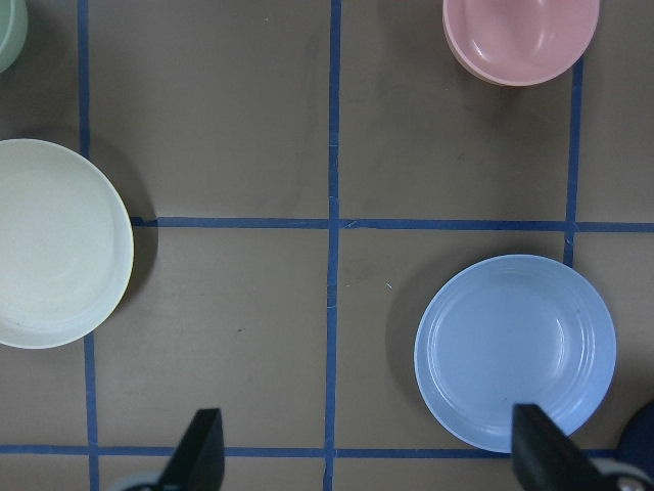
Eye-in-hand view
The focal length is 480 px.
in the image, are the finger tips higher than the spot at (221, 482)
yes
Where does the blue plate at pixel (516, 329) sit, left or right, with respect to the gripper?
right
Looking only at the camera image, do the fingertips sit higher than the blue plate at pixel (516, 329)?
no
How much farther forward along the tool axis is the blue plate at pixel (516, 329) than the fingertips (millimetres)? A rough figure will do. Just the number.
319
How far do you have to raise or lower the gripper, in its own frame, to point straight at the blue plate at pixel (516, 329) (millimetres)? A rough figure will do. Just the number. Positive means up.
-64
